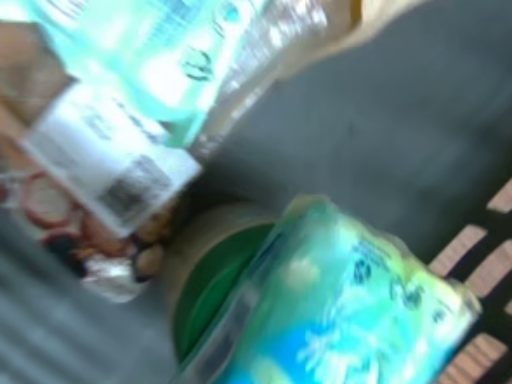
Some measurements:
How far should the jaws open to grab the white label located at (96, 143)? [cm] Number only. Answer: 5.0
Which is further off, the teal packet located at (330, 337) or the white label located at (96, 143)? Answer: white label
